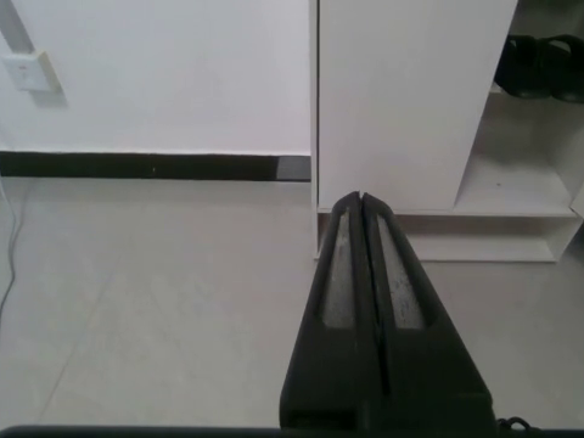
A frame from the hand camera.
**Find the distance between the spot at pixel (x=546, y=67) and the camera. I need it in cm. No need to be exact. Just the number.**
59

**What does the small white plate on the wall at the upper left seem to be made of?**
It seems to be made of plastic.

**Tell me which of the surface at (x=179, y=180) and the surface at (x=543, y=305) sits nearer to the lens.**
surface at (x=543, y=305)

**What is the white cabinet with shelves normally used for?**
storing things

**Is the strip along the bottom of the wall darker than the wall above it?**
Yes, the strip is much darker than the wall above it.

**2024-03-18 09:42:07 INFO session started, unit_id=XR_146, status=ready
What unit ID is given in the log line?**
The unit ID is XR_146.

